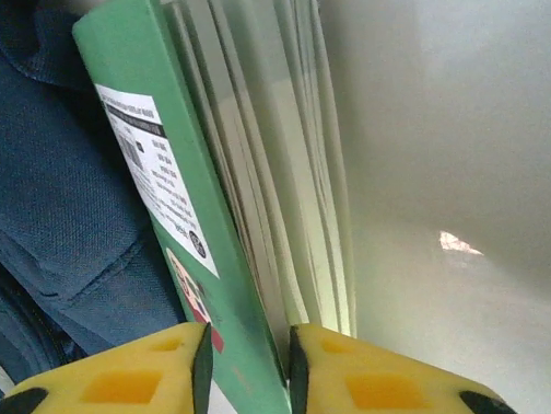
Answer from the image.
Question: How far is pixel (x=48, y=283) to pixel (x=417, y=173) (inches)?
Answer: Around 5.1 inches.

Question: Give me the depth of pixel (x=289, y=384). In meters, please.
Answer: Around 0.093 meters.

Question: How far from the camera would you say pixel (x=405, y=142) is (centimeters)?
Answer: Around 8.8 centimeters.

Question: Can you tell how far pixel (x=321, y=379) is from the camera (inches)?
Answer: Around 2.7 inches.

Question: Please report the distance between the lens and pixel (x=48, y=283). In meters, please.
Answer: Around 0.149 meters.

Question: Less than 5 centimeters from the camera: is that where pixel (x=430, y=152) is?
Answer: Nope.

